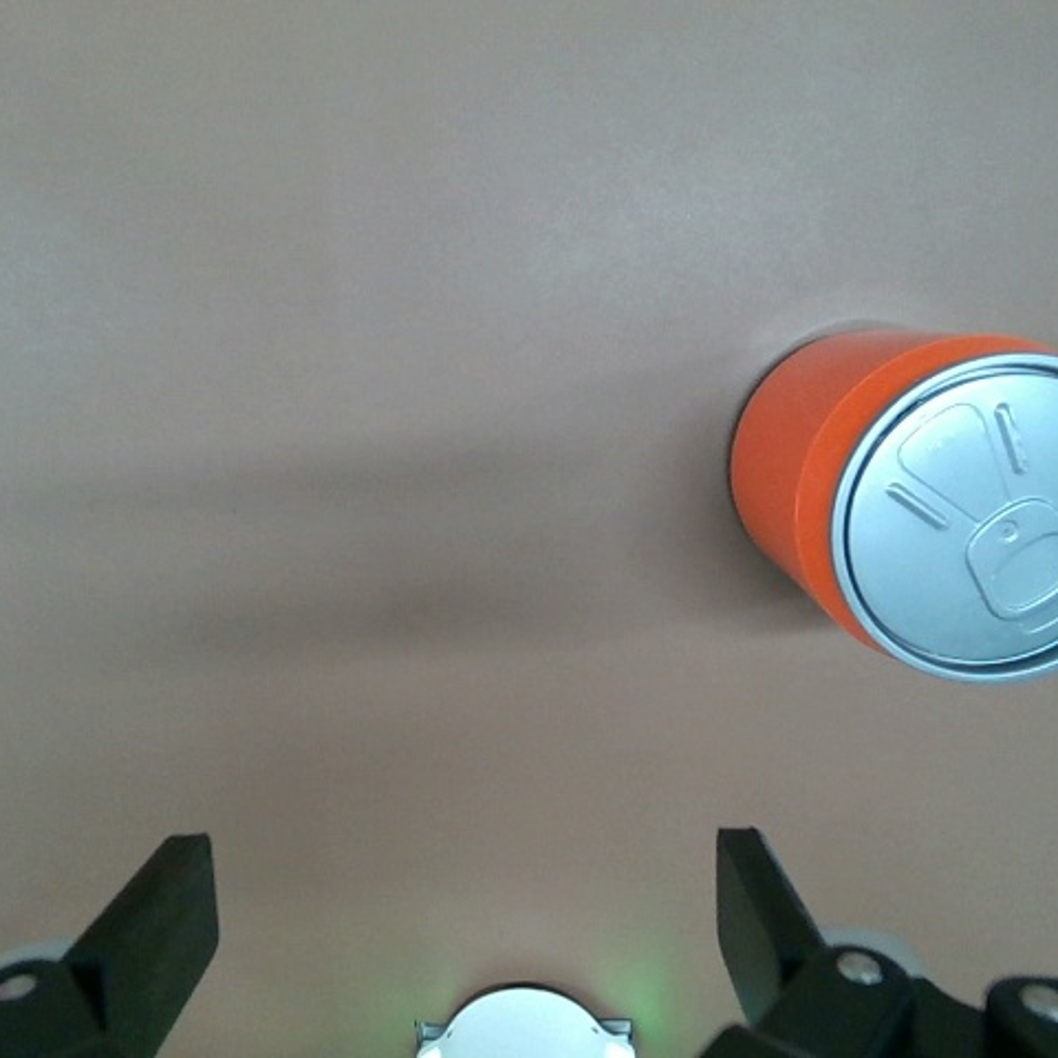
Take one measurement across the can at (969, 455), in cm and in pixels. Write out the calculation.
Physical span ≈ 16.2 cm
Endpoints: (877, 649), (1024, 340)
Span in the image = √((1024 - 877)² + (649 - 340)²) = 342 px
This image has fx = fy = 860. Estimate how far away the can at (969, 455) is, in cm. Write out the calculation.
Distance = focal length × physical span / span in the image = 860 × 16.2 / 342 = 40.7 cm
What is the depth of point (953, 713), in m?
0.646
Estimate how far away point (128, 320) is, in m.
0.596
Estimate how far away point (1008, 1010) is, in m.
0.096
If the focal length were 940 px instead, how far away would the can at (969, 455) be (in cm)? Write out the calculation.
Distance = focal length × physical span / span in the image = 940 × 16.2 / 342 = 44.5 cm
